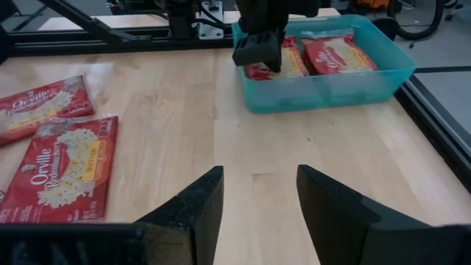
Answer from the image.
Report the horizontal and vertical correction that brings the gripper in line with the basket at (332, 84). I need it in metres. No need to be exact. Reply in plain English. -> Approximately 0.12 m right and 0.00 m up.
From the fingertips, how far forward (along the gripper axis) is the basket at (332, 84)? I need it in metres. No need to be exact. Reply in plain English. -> 0.24 m along the approach axis.
